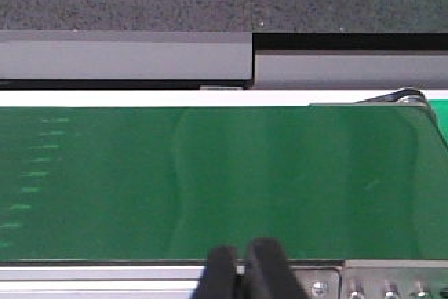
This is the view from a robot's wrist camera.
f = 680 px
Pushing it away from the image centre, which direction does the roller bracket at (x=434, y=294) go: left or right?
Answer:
right
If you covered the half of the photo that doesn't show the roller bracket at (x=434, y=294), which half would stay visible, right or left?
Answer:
right
